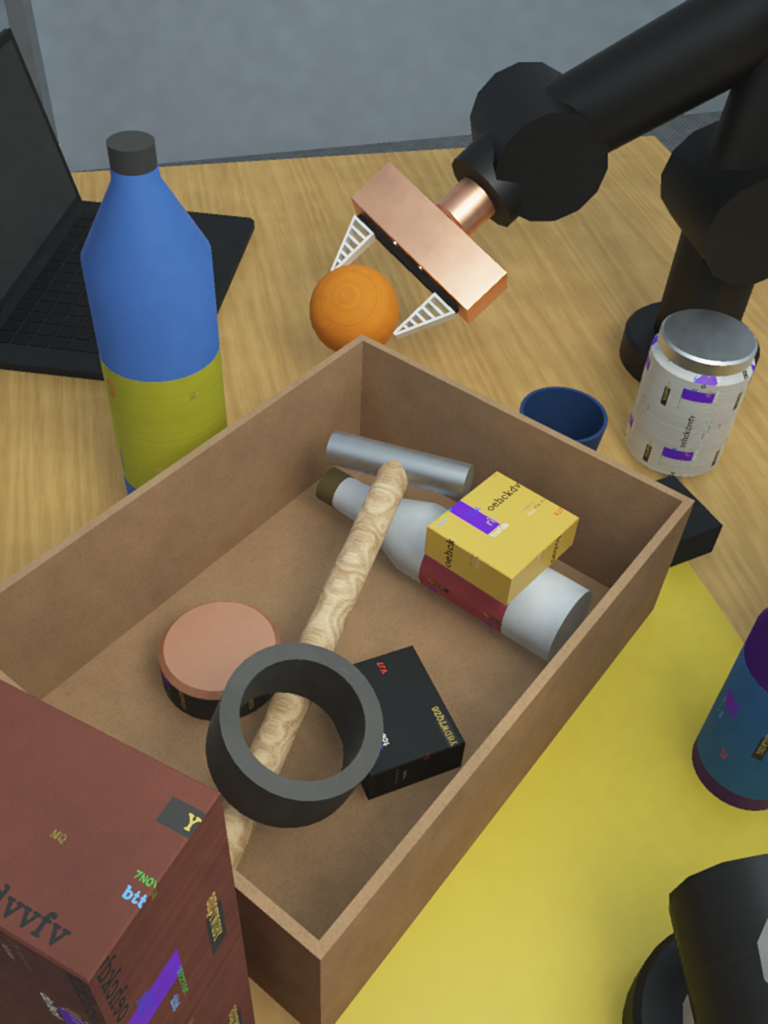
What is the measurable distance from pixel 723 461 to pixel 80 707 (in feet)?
1.953

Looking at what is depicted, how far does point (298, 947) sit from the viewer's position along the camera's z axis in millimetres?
462

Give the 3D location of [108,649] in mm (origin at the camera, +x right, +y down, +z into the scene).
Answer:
(-201, 101, 711)

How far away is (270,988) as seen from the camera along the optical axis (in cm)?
54.1

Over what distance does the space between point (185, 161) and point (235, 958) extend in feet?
10.114

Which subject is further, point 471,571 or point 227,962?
point 471,571

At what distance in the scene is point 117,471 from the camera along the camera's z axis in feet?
2.784

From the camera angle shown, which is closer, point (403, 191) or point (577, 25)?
point (403, 191)

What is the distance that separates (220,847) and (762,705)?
1.221ft

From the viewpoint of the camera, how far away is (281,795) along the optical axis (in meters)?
0.538

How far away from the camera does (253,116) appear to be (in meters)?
3.098

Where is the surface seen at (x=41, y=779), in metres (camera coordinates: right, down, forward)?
(-0.111, 0.087, 0.316)

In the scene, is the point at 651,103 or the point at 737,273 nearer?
the point at 651,103

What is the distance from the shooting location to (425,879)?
554mm

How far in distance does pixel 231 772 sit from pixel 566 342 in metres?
0.631

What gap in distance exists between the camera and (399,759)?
62.3cm

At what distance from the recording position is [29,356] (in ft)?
3.080
